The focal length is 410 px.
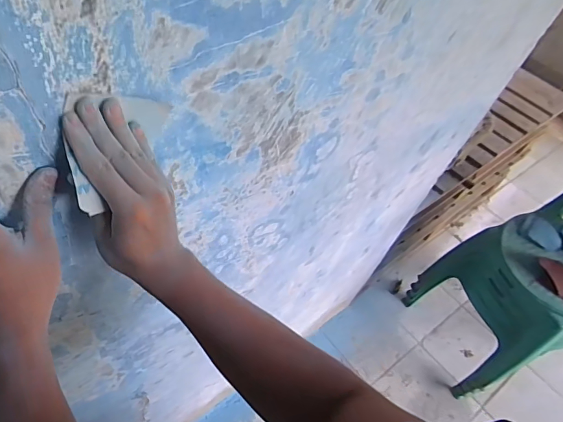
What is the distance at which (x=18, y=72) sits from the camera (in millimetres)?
249

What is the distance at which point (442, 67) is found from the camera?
2.321ft

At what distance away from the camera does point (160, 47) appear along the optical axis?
0.313 meters

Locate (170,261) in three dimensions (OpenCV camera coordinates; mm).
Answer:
(-103, 47, 365)

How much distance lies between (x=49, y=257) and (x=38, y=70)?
14.3cm

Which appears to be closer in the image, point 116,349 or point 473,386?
point 116,349

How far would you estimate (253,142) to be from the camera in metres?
0.483

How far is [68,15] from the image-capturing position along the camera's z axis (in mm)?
250

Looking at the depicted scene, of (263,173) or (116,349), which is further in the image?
(116,349)

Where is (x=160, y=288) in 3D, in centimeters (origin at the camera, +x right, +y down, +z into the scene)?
(-11.6, 7.4, 37.9)

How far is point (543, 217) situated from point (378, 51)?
3.962 ft

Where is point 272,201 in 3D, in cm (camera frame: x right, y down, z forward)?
(-1.7, -1.4, 62.5)

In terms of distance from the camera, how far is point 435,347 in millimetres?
1779

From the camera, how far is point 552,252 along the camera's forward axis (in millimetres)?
1416

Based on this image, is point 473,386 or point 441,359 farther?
point 441,359

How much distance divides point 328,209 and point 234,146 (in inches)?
14.88

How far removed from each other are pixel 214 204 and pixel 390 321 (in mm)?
1479

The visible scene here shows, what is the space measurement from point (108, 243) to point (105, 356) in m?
0.360

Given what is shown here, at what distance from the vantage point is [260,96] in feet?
1.427

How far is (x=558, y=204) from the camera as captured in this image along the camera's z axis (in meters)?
1.475

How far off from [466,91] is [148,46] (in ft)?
2.370

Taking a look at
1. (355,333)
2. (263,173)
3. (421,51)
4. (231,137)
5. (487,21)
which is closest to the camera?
(231,137)

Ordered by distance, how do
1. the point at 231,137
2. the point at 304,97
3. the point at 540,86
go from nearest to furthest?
1. the point at 231,137
2. the point at 304,97
3. the point at 540,86
